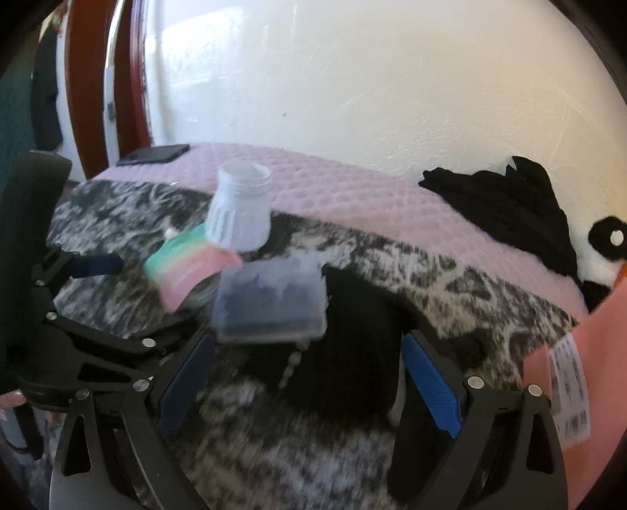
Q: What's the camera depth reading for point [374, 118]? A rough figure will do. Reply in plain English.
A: From the look of it, point [374, 118] is 36 centimetres from the camera.
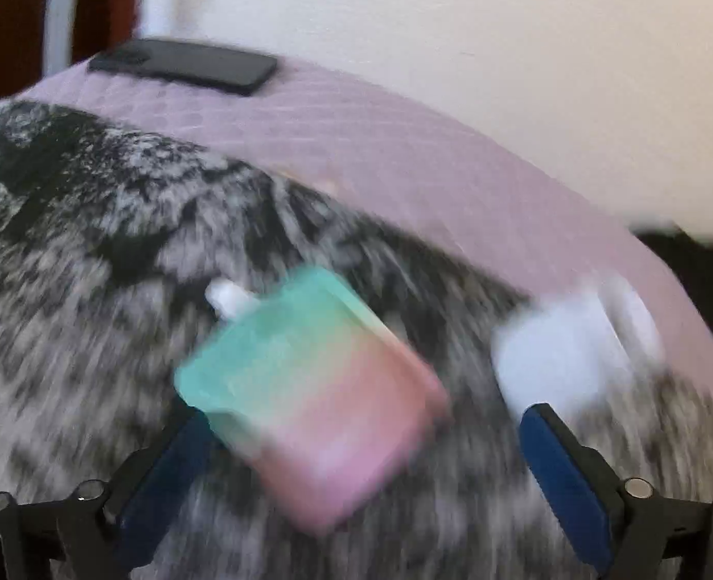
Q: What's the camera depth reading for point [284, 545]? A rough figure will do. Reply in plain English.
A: From the look of it, point [284, 545] is 10 centimetres from the camera.
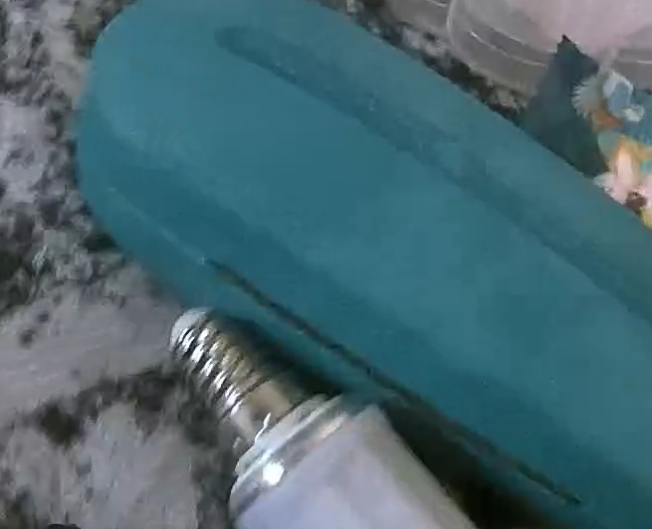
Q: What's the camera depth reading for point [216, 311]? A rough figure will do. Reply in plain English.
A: From the look of it, point [216, 311] is 13 centimetres from the camera.
